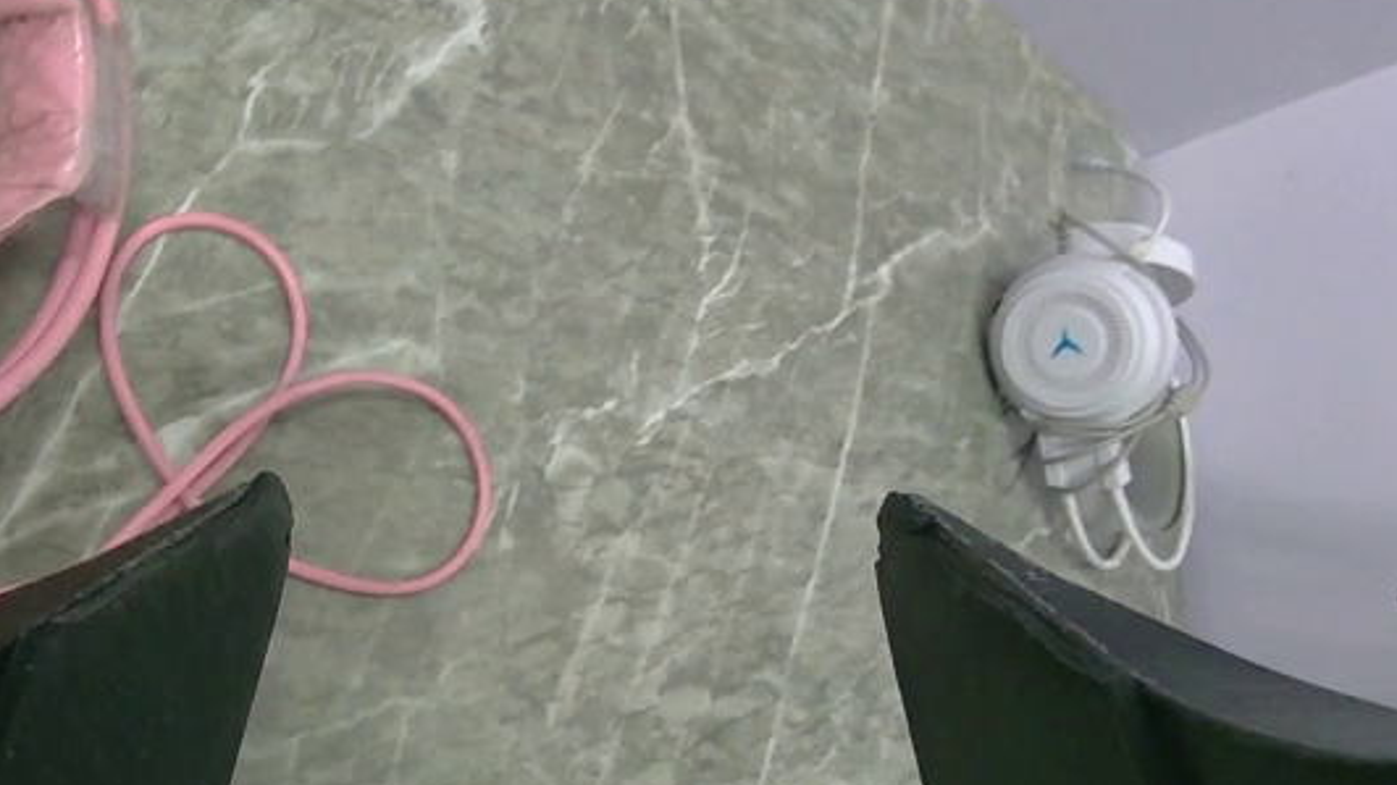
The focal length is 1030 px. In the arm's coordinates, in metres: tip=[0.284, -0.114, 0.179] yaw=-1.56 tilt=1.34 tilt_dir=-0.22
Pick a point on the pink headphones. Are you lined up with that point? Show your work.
Pink headphones: at (43, 51)
Spot straight below the gripper: (152, 617)
Gap right in the picture: about -0.062 m
Gap up in the picture: about 0.118 m
Picture right, in the arm's axes = (cos(yaw), sin(yaw)) = (cos(-1.56), sin(-1.56)) = (0.011, -1.000)
Picture up, in the arm's axes = (-sin(yaw), cos(yaw)) = (1.000, 0.011)
Move = gap right * picture right + gap up * picture up = -0.062 * (0.011, -1.000) + 0.118 * (1.000, 0.011) = (0.117, 0.063) m
Goal = tip + move = (0.284, -0.114) + (0.117, 0.063) = (0.401, -0.051) m
Distance to move = sqrt(0.117^2 + 0.063^2) = 0.133 m
Lined up (within 0.02 m)? 0.133 >= 0.02, so no
